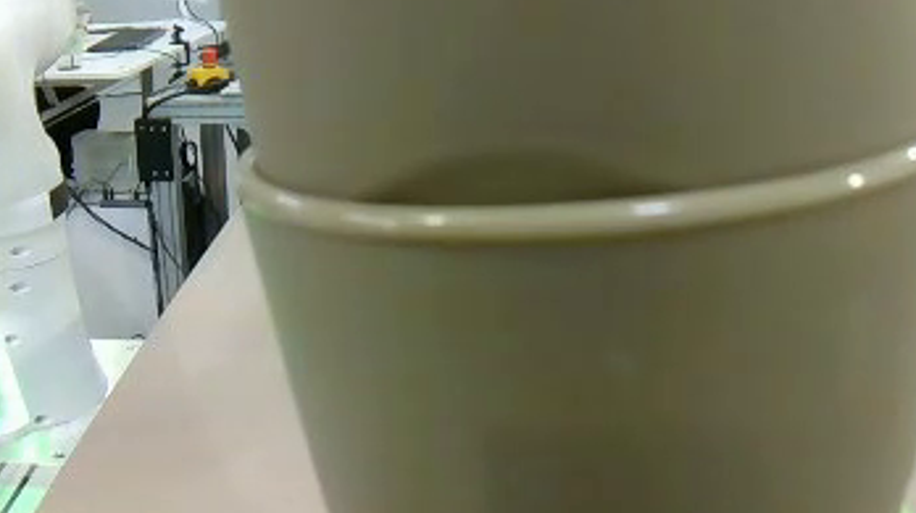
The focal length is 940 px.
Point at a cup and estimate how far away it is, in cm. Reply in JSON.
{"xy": [609, 430], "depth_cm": 7.1}
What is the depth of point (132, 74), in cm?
227.3
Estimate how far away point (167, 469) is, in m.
0.48
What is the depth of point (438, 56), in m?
0.06
